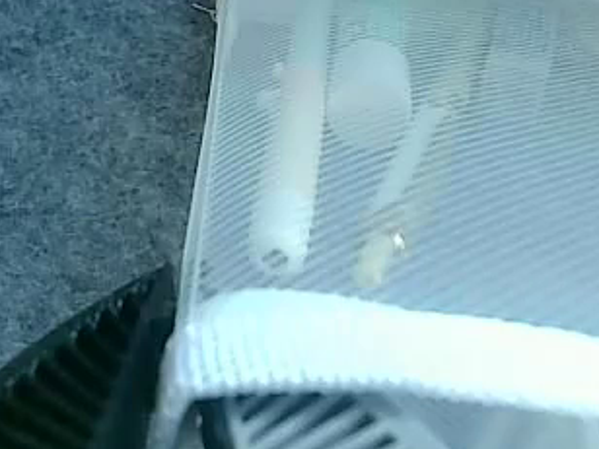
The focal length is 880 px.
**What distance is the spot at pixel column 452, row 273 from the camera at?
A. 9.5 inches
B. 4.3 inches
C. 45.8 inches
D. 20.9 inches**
A

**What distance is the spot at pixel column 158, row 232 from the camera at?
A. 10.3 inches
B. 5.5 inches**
A

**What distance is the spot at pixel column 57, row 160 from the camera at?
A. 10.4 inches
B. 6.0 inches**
A

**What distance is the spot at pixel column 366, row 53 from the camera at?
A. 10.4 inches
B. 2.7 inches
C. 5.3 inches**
A

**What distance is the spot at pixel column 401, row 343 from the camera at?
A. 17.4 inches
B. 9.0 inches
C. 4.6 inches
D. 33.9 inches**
C

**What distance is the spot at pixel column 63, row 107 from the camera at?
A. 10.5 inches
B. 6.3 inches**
A

